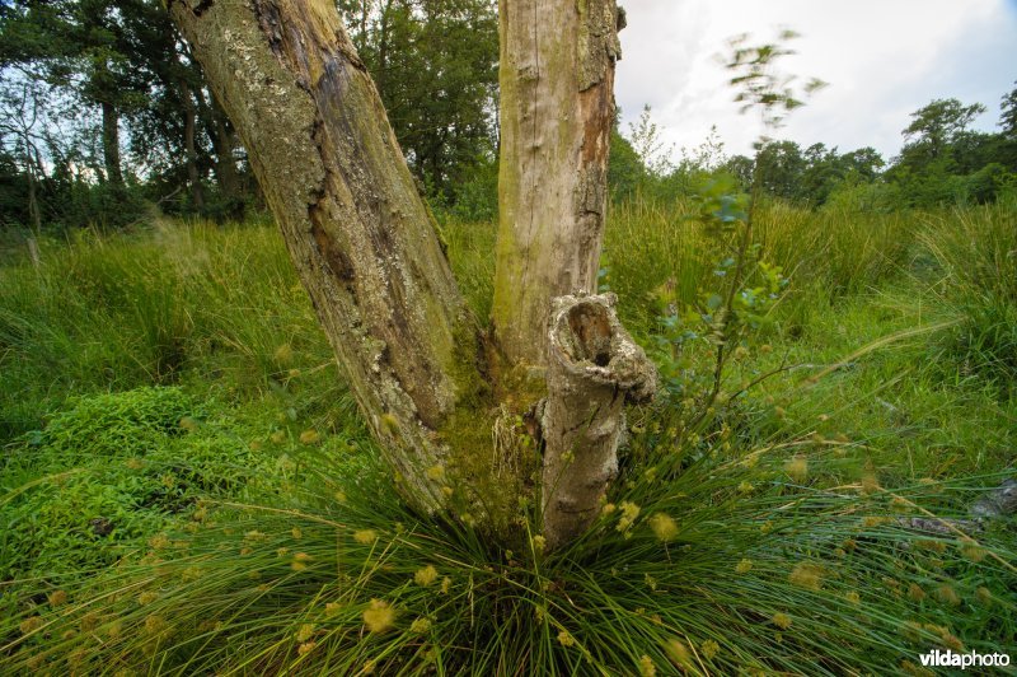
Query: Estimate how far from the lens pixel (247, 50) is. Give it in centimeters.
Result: I'd estimate 104.7 cm.
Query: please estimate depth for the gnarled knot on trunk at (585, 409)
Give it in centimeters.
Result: The gnarled knot on trunk at (585, 409) sits about 95.6 cm away.
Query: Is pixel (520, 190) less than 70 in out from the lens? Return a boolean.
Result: True
